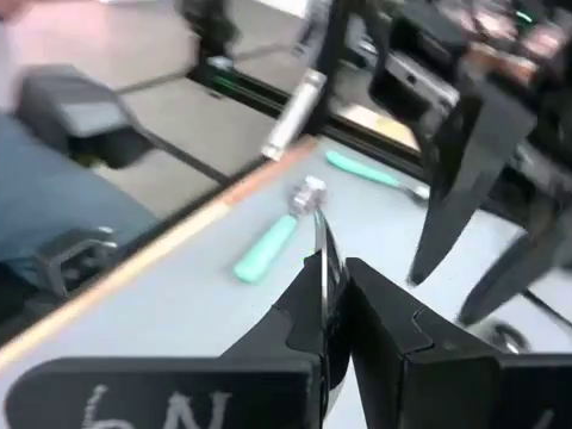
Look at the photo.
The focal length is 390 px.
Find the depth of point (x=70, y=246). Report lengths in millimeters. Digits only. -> 339
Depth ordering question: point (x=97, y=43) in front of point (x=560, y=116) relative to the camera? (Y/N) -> N
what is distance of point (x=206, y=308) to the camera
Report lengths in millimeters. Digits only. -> 371
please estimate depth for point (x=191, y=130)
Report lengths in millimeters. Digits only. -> 2205
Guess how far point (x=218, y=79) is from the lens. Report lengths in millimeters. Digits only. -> 707
